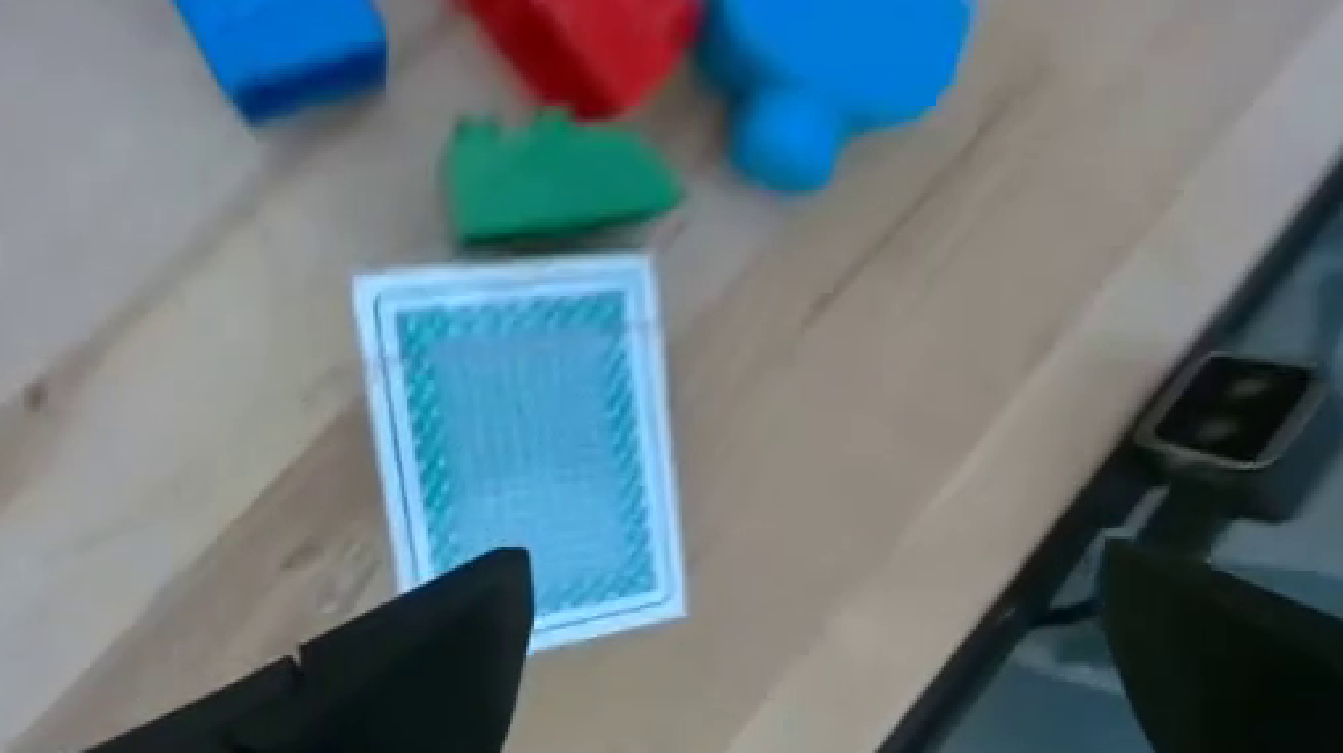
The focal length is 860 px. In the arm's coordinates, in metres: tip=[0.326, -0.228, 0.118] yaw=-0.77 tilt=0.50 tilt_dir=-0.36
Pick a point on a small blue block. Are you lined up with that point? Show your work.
Small blue block: at (834, 33)
Where the gripper would land: (583, 443)
Error right in the picture ≈ 0.056 m
Error up in the picture ≈ 0.093 m
Picture right, in the arm's axes = (cos(yaw), sin(yaw)) = (cos(-0.77), sin(-0.77)) = (0.718, -0.696)
Picture up, in the arm's axes = (-sin(yaw), cos(yaw)) = (0.696, 0.718)
Move = error right × picture right + error up × picture up = 0.056 × (0.718, -0.696) + 0.093 × (0.696, 0.718) = (0.105, 0.028) m
Target = tip + move = (0.326, -0.228) + (0.105, 0.028) = (0.431, -0.200) m
Distance to move = √(0.105² + 0.028²) = 0.109 m
Lined up (within 0.02 m)? 0.109 ≥ 0.02, so no
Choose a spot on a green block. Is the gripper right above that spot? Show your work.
Green block: at (561, 175)
Where the gripper would land: (583, 443)
Error right in the picture ≈ -0.007 m
Error up in the picture ≈ 0.059 m
Picture right, in the arm's axes = (cos(yaw), sin(yaw)) = (cos(-0.77), sin(-0.77)) = (0.718, -0.696)
Picture up, in the arm's axes = (-sin(yaw), cos(yaw)) = (0.696, 0.718)
Move = error right × picture right + error up × picture up = -0.007 × (0.718, -0.696) + 0.059 × (0.696, 0.718) = (0.036, 0.047) m
Target = tip + move = (0.326, -0.228) + (0.036, 0.047) = (0.362, -0.181) m
Distance to move = √(0.036² + 0.047²) = 0.059 m
Lined up (within 0.02 m)? 0.059 ≥ 0.02, so no
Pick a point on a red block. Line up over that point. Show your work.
Red block: at (593, 17)
Where the gripper would land: (583, 443)
Error right in the picture ≈ 0.001 m
Error up in the picture ≈ 0.090 m
Picture right, in the arm's axes = (cos(yaw), sin(yaw)) = (cos(-0.77), sin(-0.77)) = (0.718, -0.696)
Picture up, in the arm's axes = (-sin(yaw), cos(yaw)) = (0.696, 0.718)
Move = error right × picture right + error up × picture up = 0.001 × (0.718, -0.696) + 0.090 × (0.696, 0.718) = (0.063, 0.064) m
Target = tip + move = (0.326, -0.228) + (0.063, 0.064) = (0.389, -0.164) m
Distance to move = √(0.063² + 0.064²) = 0.090 m
Lined up to begin with (within 0.02 m)? 0.090 ≥ 0.02, so no
